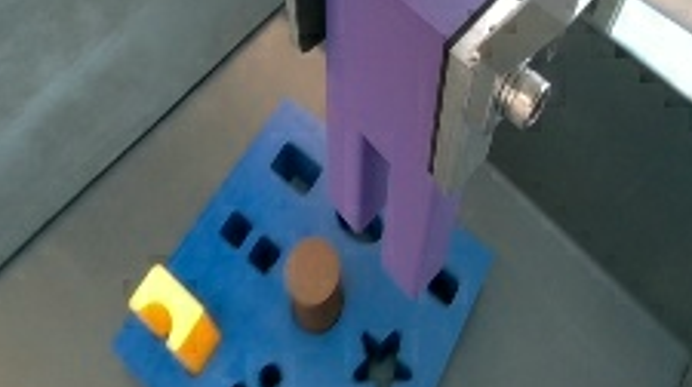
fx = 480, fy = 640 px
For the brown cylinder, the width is 1.5 inches.
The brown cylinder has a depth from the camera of 13.9 inches.
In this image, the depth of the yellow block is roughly 13.7 inches.
